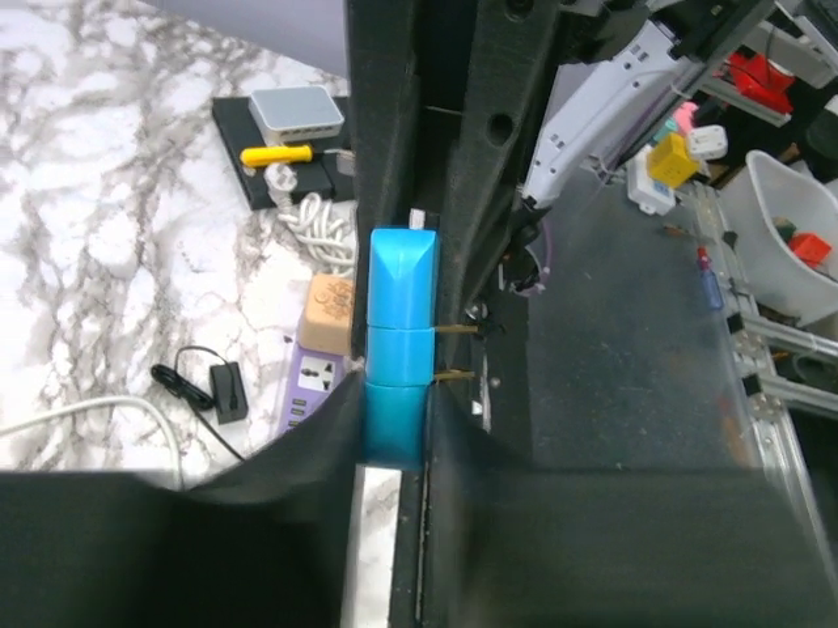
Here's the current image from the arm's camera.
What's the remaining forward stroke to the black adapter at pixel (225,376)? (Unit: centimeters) 18.2
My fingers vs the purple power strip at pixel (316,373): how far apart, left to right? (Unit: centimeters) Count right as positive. -10.0
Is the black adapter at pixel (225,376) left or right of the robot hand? left
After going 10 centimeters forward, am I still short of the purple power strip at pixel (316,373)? yes
